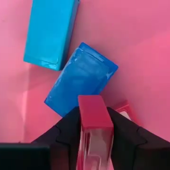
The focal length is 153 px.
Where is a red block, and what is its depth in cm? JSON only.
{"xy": [92, 118], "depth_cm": 8.4}
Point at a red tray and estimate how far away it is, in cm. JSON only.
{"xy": [161, 71], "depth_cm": 12.6}
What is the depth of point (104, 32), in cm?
13.1
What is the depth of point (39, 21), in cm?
12.1
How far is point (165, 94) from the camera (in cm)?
12.9
